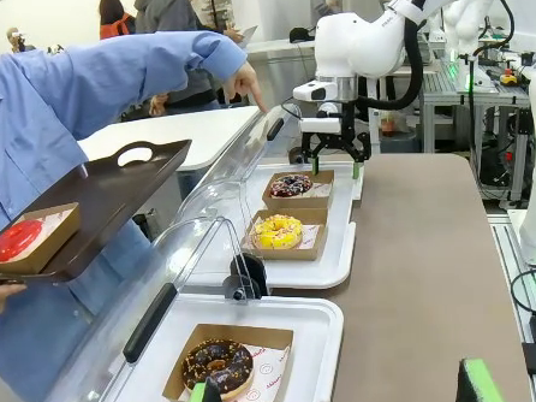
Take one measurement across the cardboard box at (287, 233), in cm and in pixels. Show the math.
True span: about 14.3 cm
Endpoints: (247, 232), (326, 235)
Span in pixels = sqrt((326 - 247)^2 + (235 - 232)^2) = 79 px
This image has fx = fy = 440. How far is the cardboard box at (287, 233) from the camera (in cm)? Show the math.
Distance = focal length * true span / span in pixels = 440 * 14.3 / 79 = 79.6 cm
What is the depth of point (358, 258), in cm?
73.9
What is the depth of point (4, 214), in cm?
55.2
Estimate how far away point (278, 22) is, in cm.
344.1
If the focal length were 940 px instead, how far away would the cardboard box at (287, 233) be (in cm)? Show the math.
Distance = focal length * true span / span in pixels = 940 * 14.3 / 79 = 170.2 cm
